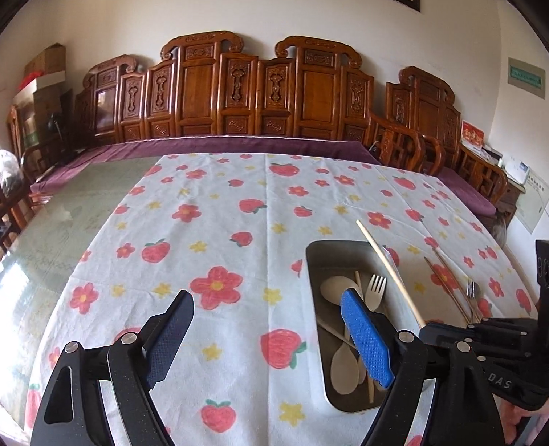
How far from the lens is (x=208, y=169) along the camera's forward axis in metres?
0.562

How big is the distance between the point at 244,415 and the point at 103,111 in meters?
1.780

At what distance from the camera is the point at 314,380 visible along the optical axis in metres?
0.168

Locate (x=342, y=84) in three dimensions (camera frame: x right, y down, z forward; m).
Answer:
(0.408, -0.821, 1.097)

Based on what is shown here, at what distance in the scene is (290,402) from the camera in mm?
169

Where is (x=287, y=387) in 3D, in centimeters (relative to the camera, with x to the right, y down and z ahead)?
(1.4, 16.8, 18.4)

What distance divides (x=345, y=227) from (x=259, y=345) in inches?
10.52

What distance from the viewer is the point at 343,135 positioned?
1233mm

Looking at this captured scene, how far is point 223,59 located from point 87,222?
1161 mm

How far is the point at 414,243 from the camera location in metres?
0.379

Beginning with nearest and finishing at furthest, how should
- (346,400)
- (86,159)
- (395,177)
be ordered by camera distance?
(346,400) → (395,177) → (86,159)

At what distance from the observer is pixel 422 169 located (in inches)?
33.03

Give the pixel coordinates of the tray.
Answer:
(314, 277)

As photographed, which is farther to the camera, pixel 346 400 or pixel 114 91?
pixel 114 91

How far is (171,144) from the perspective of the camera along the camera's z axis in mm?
1059

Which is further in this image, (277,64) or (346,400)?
(277,64)

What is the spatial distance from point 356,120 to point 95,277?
1.403 m

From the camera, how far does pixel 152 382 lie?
0.193ft
